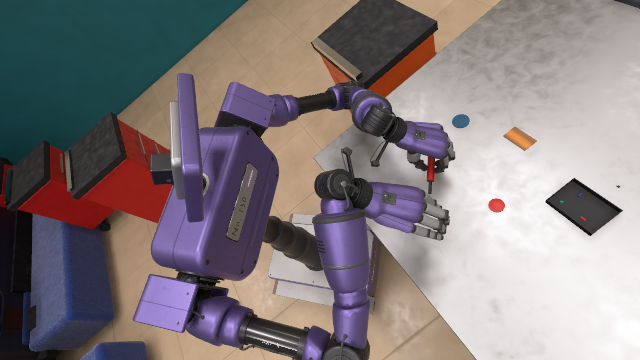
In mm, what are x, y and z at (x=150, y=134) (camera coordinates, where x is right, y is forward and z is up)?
(-2038, 3678, 547)

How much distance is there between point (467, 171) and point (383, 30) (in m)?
0.89

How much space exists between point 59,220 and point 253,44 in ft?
8.77

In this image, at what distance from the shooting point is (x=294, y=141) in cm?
273.1

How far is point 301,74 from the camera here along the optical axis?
3.06 meters

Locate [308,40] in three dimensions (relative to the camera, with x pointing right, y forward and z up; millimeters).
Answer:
(-121, 3231, 1473)

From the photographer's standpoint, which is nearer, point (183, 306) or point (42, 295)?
point (183, 306)

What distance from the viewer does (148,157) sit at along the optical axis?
2383mm

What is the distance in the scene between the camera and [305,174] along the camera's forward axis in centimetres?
253.6

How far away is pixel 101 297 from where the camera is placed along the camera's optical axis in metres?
2.67

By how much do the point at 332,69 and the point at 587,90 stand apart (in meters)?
1.22

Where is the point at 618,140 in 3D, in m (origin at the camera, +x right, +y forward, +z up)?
(1.044, 1.070, 0.138)

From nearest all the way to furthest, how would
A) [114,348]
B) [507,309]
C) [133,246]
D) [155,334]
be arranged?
[507,309], [114,348], [155,334], [133,246]

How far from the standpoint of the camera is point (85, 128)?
408.1cm

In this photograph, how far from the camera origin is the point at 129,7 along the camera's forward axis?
11.384 feet

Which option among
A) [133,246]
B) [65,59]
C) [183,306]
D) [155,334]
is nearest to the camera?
[183,306]

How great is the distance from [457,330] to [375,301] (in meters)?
0.94

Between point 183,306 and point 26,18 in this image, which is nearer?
point 183,306

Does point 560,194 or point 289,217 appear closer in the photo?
point 560,194

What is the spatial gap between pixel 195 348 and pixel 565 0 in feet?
9.94

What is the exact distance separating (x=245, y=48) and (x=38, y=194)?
2.48m

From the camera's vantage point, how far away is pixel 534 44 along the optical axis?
4.398ft

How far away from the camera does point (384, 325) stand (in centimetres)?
184.8
